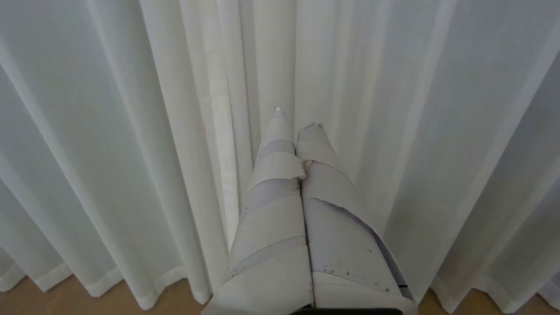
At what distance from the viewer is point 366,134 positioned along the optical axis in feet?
2.514

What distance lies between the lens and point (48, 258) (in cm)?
115.7

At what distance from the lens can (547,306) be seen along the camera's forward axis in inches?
47.36

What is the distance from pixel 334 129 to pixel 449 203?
37.7 cm

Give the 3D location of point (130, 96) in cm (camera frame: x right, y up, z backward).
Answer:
(-30.0, 12.2, -67.4)

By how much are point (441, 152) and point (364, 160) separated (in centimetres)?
17.8

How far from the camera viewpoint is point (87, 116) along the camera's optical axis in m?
0.730

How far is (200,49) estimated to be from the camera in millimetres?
605

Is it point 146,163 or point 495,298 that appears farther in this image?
point 495,298

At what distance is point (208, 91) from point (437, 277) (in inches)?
39.62

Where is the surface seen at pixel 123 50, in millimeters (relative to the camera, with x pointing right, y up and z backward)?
(-286, 196, -613)

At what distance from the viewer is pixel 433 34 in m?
0.596

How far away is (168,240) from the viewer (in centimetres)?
104.8

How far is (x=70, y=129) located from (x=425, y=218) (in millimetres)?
912

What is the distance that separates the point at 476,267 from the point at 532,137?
468 mm

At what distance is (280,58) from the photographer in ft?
2.132

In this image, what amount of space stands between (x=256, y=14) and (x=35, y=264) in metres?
1.141

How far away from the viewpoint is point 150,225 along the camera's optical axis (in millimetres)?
1010

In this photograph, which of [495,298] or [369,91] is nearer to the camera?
[369,91]

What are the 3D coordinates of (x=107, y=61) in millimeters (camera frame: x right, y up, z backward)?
(-341, 190, -662)

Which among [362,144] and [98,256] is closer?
[362,144]
